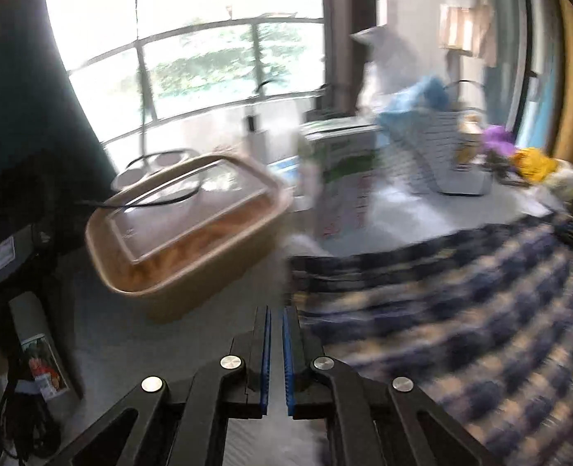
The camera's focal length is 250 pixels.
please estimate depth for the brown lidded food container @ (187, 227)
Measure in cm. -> 17.6
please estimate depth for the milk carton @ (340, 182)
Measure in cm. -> 21.2
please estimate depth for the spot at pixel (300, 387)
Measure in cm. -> 6.8
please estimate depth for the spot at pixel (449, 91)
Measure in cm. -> 22.0
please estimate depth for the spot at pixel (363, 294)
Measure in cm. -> 17.8
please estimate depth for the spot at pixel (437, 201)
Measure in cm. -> 29.6
